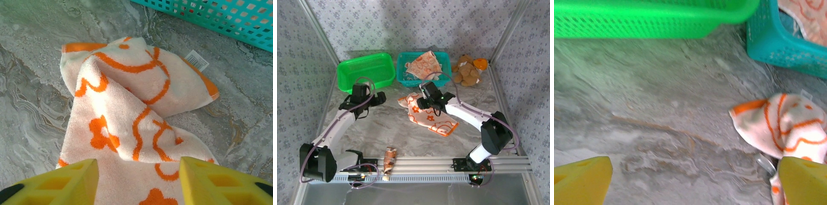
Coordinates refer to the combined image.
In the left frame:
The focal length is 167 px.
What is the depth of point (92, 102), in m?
0.17
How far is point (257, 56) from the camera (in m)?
0.22
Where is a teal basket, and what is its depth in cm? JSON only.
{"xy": [221, 17], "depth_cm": 19.0}
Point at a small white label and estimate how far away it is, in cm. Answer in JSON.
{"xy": [196, 59], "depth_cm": 22.9}
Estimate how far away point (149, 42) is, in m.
0.24
